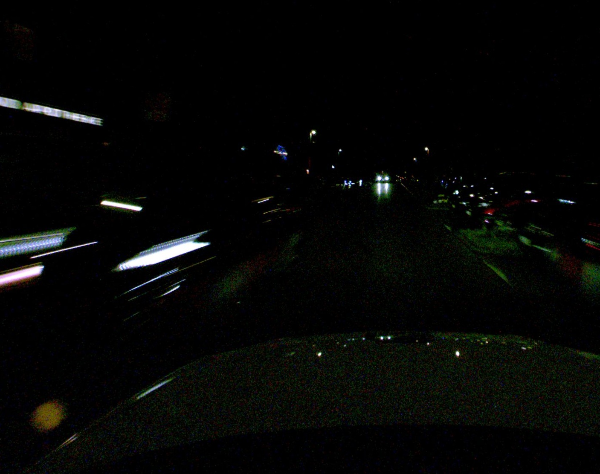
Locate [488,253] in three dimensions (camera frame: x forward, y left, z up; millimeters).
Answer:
(7504, -3634, -354)

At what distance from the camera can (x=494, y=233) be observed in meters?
9.13

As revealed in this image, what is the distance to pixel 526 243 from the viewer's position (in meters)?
6.19

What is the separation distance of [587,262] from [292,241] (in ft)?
13.2

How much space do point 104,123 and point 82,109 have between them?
4.68 ft

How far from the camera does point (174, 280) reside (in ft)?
13.1

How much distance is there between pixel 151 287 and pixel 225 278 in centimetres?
60

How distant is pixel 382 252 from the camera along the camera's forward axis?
27.2 feet

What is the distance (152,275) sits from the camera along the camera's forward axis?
381 centimetres

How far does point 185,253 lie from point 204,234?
374 mm

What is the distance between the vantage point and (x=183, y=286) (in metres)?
3.97

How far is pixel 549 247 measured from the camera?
4.68 metres

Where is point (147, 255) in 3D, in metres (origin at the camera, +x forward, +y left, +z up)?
(3.90, 1.21, -0.13)

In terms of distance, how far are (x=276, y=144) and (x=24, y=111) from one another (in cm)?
2063

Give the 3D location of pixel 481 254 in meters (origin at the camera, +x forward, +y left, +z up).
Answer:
(7.50, -3.49, -0.37)

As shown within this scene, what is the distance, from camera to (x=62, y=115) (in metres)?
16.8

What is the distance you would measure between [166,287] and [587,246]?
3.63 metres

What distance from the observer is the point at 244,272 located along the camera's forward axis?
4455mm
